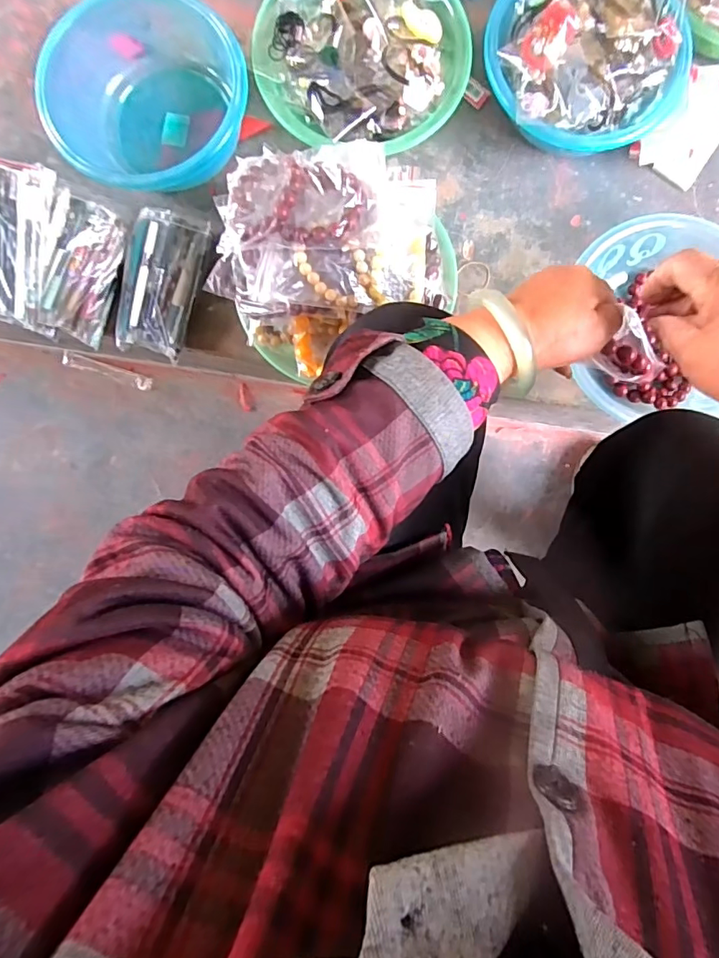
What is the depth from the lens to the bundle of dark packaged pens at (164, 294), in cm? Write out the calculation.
Edges: (178, 209), (136, 348)
Actual span across the view: about 16.8 cm
Span in the image = sqrt((178 - 136)^2 + (348 - 209)^2) = 145 px
Focal length: about 510 px
Depth = focal length * actual span / span in the image = 510 * 16.8 / 145 = 59.1 cm
